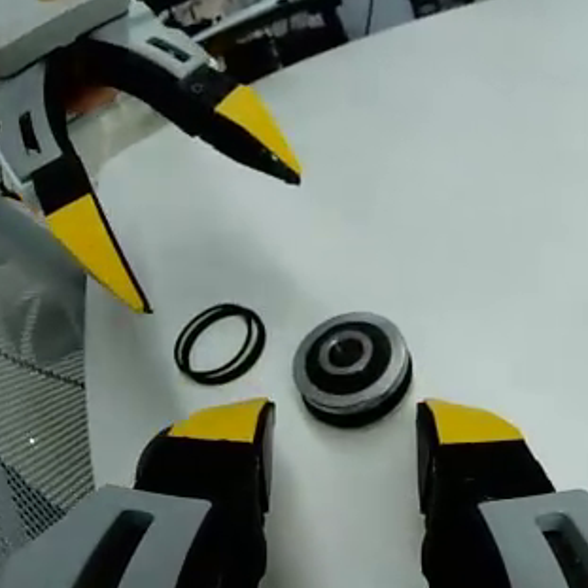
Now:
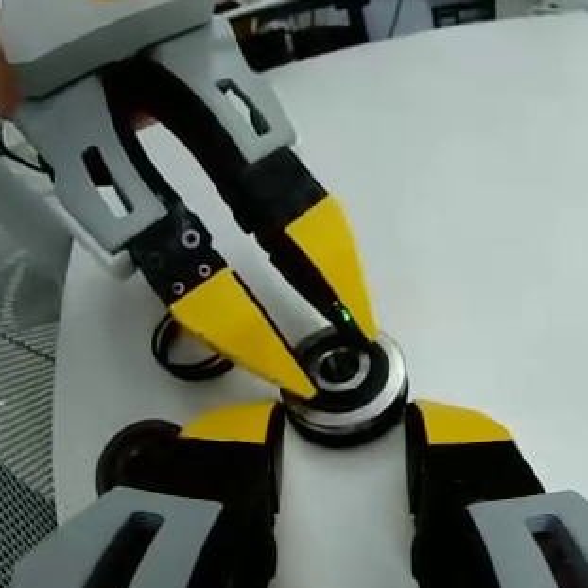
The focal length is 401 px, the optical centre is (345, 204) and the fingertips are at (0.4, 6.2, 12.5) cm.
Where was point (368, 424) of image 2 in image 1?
[375, 403]
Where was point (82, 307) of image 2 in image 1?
[104, 328]
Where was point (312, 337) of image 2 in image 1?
[320, 328]
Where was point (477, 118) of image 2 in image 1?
[458, 103]
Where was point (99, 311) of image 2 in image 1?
[121, 329]
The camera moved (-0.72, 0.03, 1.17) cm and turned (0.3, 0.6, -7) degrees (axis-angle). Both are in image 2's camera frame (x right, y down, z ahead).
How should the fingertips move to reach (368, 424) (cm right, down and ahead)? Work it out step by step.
In image 1: (375, 403)
Lens distortion: too large to triangulate
Depth ≈ 10.9 cm
Right of the camera ≈ 0.7 cm
Down from the camera ≈ 6.7 cm
From the fingertips = (right, down, depth) - fingertips = (0.7, 6.7, 10.9) - (0.4, 6.2, 12.5) = (0.3, 0.5, -1.6) cm
Between the fingers? yes
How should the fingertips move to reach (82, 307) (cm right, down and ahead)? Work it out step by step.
In image 1: (104, 328)
Lens distortion: too large to triangulate
Depth ≈ 18.8 cm
Right of the camera ≈ -15.0 cm
Down from the camera ≈ 5.9 cm
From the fingertips = (right, down, depth) - fingertips = (-15.0, 5.9, 18.8) - (0.4, 6.2, 12.5) = (-15.4, -0.3, 6.3) cm
Between the fingers? no
